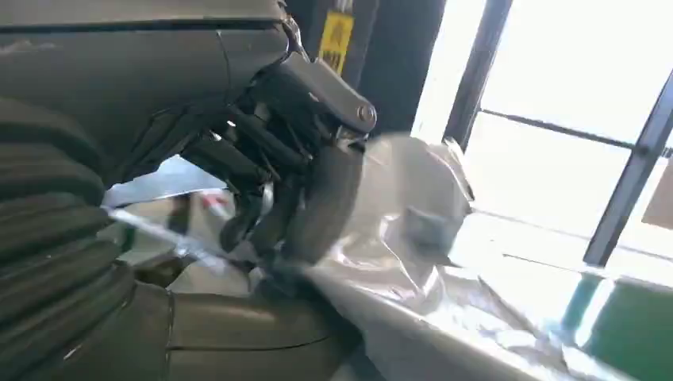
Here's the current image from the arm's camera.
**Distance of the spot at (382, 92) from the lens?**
9.3 inches

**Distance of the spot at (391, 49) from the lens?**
9.0 inches

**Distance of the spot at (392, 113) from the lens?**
9.3 inches

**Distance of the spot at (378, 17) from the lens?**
8.9 inches

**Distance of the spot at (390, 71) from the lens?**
9.1 inches

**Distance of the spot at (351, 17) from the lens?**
9.0 inches

